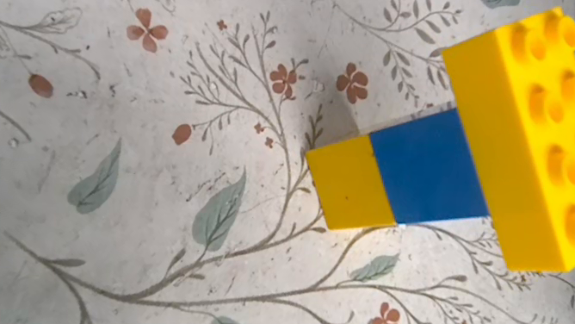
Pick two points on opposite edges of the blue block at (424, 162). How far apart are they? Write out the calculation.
True span ≈ 3.0 cm
Opposite edges: (412, 121), (442, 219)
Apparent span = √((442 - 412)² + (219 - 121)²) = 102 px
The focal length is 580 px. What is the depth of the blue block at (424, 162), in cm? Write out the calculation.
Distance from the camera = focal length × true span / apparent span = 580 × 3.0 / 102 = 17.1 cm
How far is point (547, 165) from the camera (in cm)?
15.1
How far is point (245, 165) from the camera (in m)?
0.218
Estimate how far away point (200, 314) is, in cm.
20.3
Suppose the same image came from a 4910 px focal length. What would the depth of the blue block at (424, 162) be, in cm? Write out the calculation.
Distance from the camera = focal length × true span / apparent span = 4910 × 3.0 / 102 = 144.4 cm
